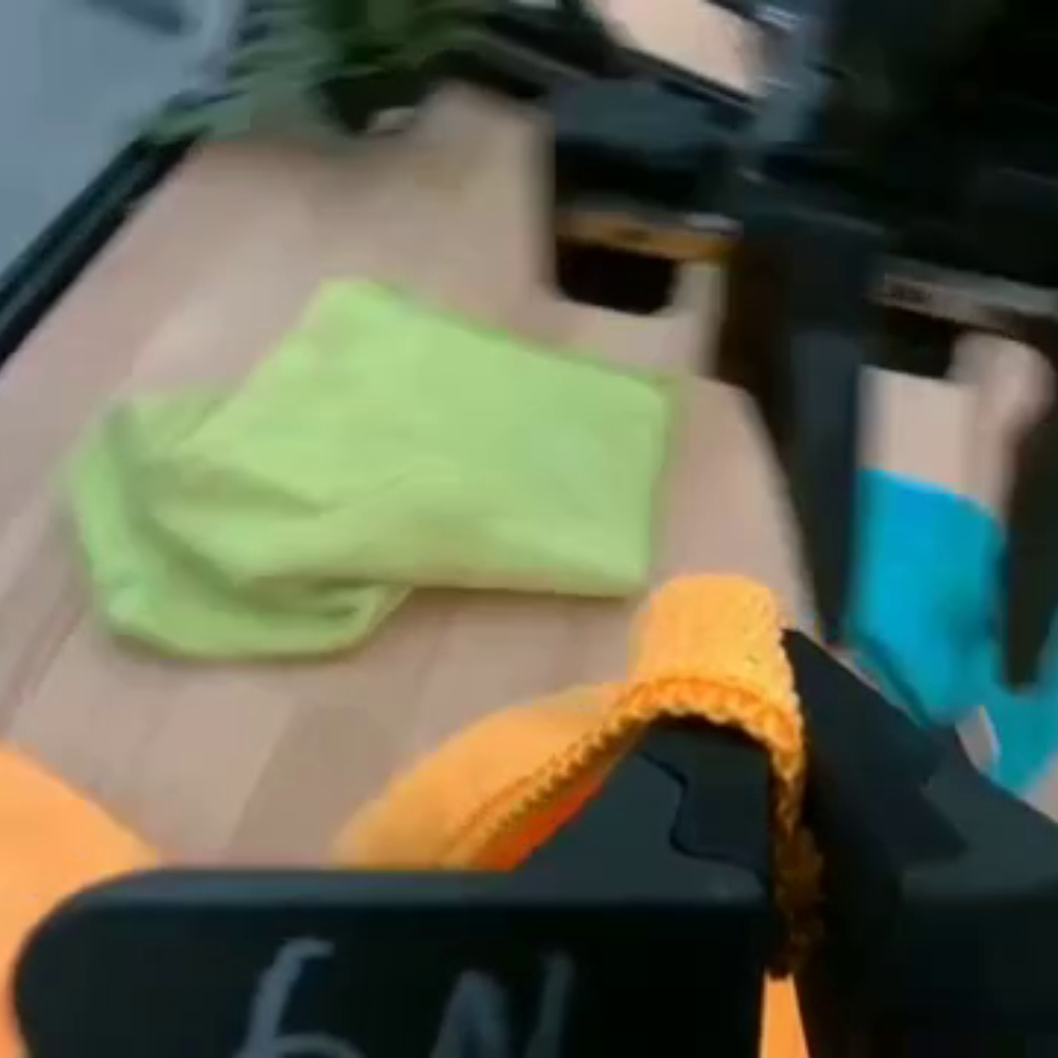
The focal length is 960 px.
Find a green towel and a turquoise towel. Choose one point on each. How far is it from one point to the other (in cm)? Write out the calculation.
Green towel: at (424, 456), depth: about 44.2 cm
Turquoise towel: at (921, 627), depth: about 46.5 cm
Difference across the image: about 24.9 cm
Depth difference = 46.5 - 44.2 = 2.3 cm
Distance = sqrt(difference across the image^2 + depth difference^2) = sqrt(24.9^2 + 2.3^2) = 25.0 cm
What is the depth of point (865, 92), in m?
0.190
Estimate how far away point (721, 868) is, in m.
0.060
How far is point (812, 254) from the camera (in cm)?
17.5
